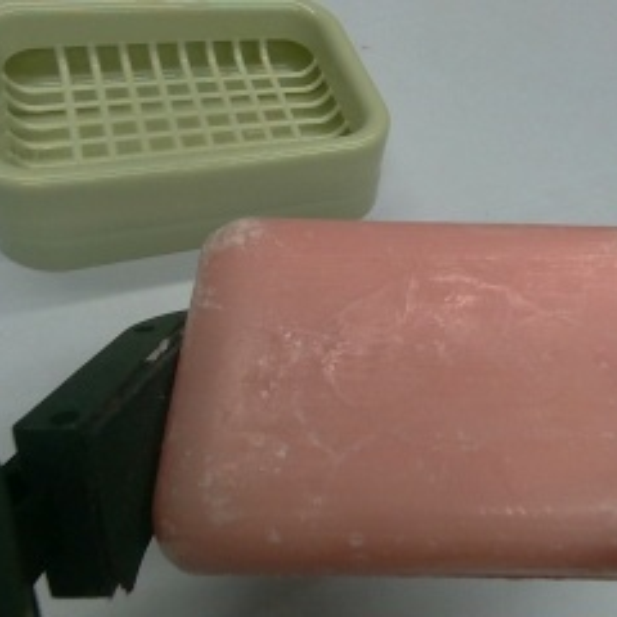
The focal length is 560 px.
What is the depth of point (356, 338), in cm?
7.6
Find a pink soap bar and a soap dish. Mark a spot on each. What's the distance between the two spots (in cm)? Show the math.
Pink soap bar: pixel (443, 417), depth ≈ 7.1 cm
Soap dish: pixel (163, 119), depth ≈ 18.1 cm
Offset in the image plane ≈ 10.8 cm
Depth offset = 18.1 - 7.1 = 11.0 cm
Straight-line distance = √(offset in the image plane² + depth offset²) = √(10.8² + 11.0²) = 15.4 cm
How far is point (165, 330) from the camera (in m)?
0.085
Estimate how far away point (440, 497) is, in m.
0.067
